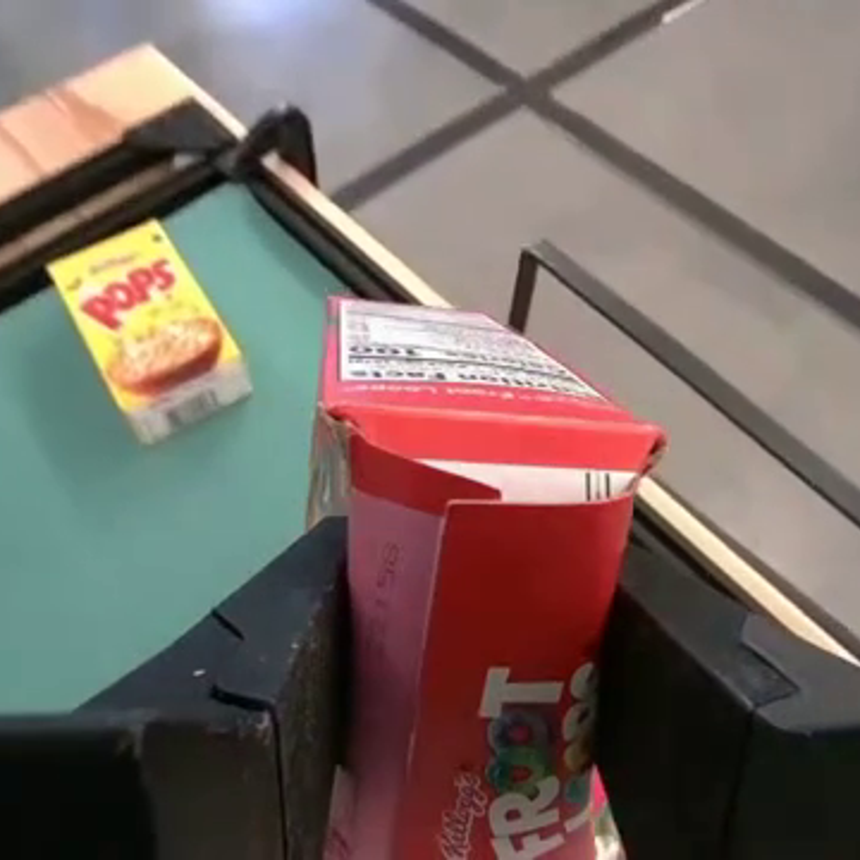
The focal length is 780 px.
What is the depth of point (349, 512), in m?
0.087
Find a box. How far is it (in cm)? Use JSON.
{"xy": [151, 326], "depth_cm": 43.9}
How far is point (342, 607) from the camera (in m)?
0.088
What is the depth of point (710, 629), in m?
0.071
